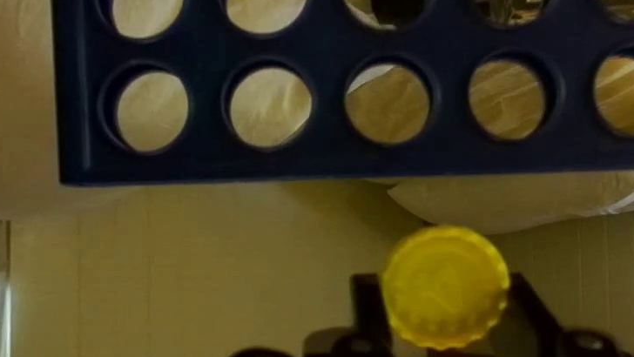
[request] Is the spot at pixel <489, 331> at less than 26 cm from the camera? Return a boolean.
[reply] True
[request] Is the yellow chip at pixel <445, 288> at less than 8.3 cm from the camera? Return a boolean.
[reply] False
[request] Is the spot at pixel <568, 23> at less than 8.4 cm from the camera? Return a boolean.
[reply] False
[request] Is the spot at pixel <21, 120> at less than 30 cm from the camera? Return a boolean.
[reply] False
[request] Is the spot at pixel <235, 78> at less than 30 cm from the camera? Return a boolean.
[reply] True
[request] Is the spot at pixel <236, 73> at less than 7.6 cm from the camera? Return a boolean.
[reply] False
